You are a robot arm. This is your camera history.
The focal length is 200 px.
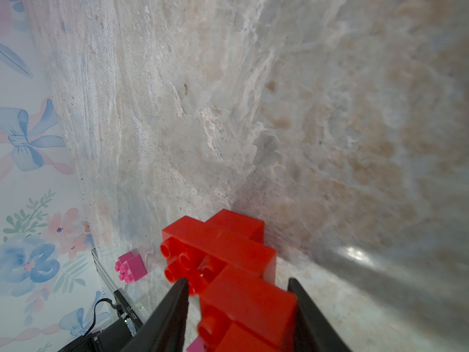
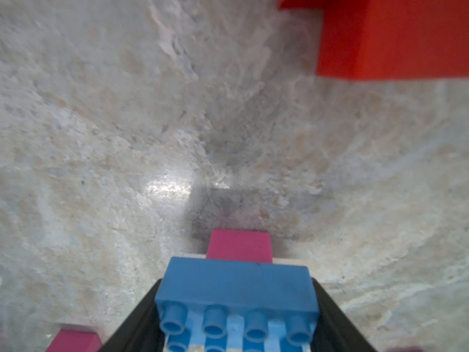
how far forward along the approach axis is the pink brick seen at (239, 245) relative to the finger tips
1.3 centimetres
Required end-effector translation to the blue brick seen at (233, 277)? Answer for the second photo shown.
0.3 centimetres left, 2.1 centimetres up, 1.0 centimetres back
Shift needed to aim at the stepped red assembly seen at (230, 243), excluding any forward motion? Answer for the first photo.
0.6 centimetres left, 1.7 centimetres up
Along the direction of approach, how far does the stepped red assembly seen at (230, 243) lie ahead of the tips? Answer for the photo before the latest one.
1.0 centimetres
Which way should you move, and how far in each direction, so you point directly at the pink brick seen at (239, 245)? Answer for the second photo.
0.1 centimetres left, 1.3 centimetres up
